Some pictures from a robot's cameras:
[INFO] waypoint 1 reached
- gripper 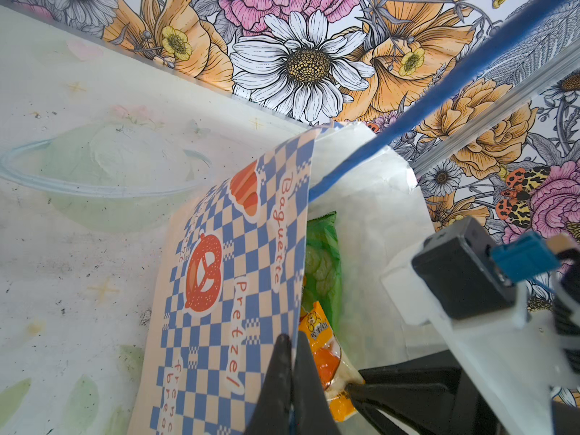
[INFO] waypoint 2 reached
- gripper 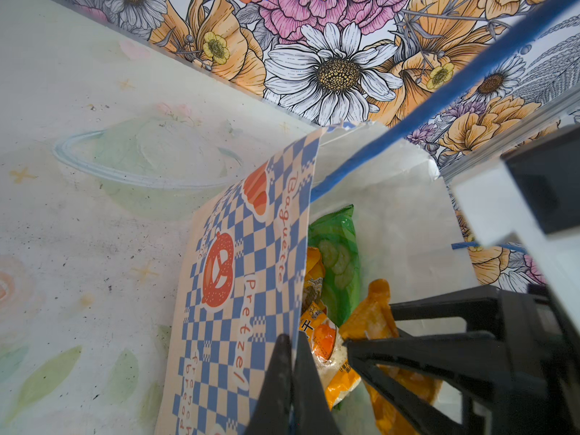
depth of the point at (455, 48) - 21 inches
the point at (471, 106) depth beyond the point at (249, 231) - 20 inches
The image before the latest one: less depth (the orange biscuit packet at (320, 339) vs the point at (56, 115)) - The orange biscuit packet at (320, 339)
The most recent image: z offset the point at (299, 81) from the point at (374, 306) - 17 inches
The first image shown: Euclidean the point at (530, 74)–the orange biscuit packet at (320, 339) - 35 inches
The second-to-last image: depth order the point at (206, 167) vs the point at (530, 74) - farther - The point at (530, 74)
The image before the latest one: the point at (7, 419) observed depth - 9 inches
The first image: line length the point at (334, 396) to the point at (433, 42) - 27 inches
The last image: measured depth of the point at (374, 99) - 25 inches
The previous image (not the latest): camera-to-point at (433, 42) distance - 22 inches
